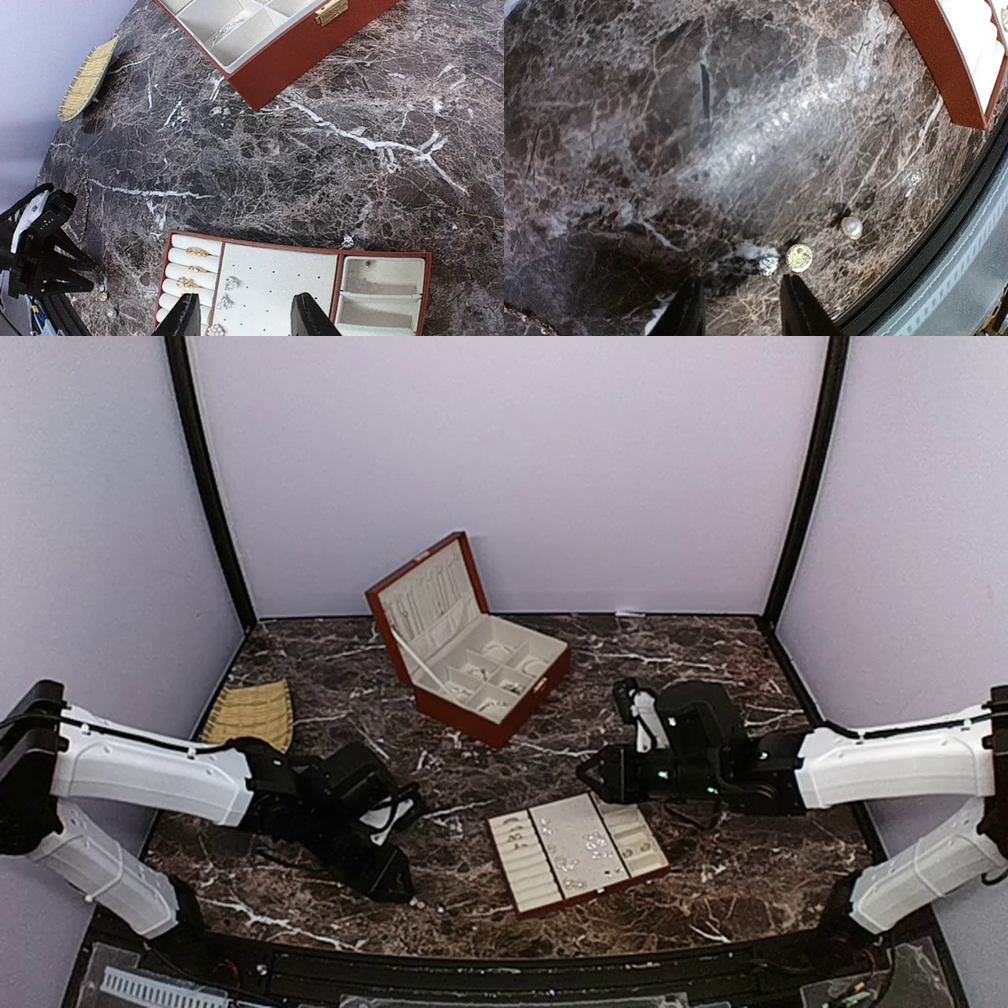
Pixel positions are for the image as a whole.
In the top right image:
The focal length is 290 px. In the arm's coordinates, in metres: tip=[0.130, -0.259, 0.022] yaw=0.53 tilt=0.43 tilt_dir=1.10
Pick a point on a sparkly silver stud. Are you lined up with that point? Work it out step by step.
Sparkly silver stud: at (767, 264)
Where the gripper would land: (731, 270)
Error right in the image: about 0.015 m
Error up in the image: about -0.001 m
Image right, in the arm's axes = (cos(yaw), sin(yaw)) = (cos(0.53), sin(0.53)) = (0.863, 0.506)
Image up, in the arm's axes = (-sin(yaw), cos(yaw)) = (-0.506, 0.863)
Move = error right * image right + error up * image up = 0.015 * (0.863, 0.506) + (-0.001) * (-0.506, 0.863) = (0.013, 0.007) m
Goal = tip + move = (0.130, -0.259) + (0.013, 0.007) = (0.143, -0.252) m
Length of the move = sqrt(0.013^2 + 0.007^2) = 0.015 m
Lined up (within 0.02 m)? 0.015 < 0.02, so yes
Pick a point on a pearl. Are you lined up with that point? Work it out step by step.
Pearl: at (851, 227)
Where the gripper would land: (731, 270)
Error right in the image: about 0.051 m
Error up in the image: about 0.010 m
Image right, in the arm's axes = (cos(yaw), sin(yaw)) = (cos(0.53), sin(0.53)) = (0.863, 0.506)
Image up, in the arm's axes = (-sin(yaw), cos(yaw)) = (-0.506, 0.863)
Move = error right * image right + error up * image up = 0.051 * (0.863, 0.506) + 0.010 * (-0.506, 0.863) = (0.039, 0.034) m
Goal = tip + move = (0.130, -0.259) + (0.039, 0.034) = (0.169, -0.225) m
Length of the move = sqrt(0.039^2 + 0.034^2) = 0.052 m
Lined up (within 0.02 m)? 0.052 >= 0.02, so no
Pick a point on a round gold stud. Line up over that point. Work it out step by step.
Round gold stud: at (800, 256)
Where the gripper would land: (731, 270)
Error right in the image: about 0.027 m
Error up in the image: about 0.001 m
Image right, in the arm's axes = (cos(yaw), sin(yaw)) = (cos(0.53), sin(0.53)) = (0.863, 0.506)
Image up, in the arm's axes = (-sin(yaw), cos(yaw)) = (-0.506, 0.863)
Move = error right * image right + error up * image up = 0.027 * (0.863, 0.506) + 0.001 * (-0.506, 0.863) = (0.023, 0.015) m
Goal = tip + move = (0.130, -0.259) + (0.023, 0.015) = (0.153, -0.244) m
Length of the move = sqrt(0.023^2 + 0.015^2) = 0.027 m
Lined up before the move (within 0.02 m)? 0.027 >= 0.02, so no
